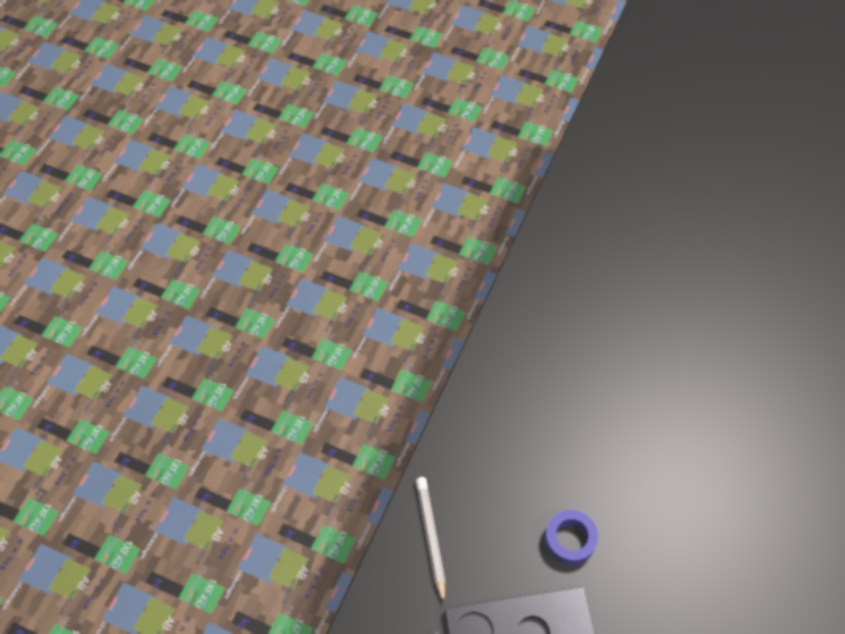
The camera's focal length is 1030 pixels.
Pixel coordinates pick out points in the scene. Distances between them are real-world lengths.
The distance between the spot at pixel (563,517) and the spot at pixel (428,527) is 133 millimeters.
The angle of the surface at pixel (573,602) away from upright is 90 degrees.
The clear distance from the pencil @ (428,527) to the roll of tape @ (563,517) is 105 millimeters.
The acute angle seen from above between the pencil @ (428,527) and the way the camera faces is 11 degrees.
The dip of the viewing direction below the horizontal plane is 60 degrees.
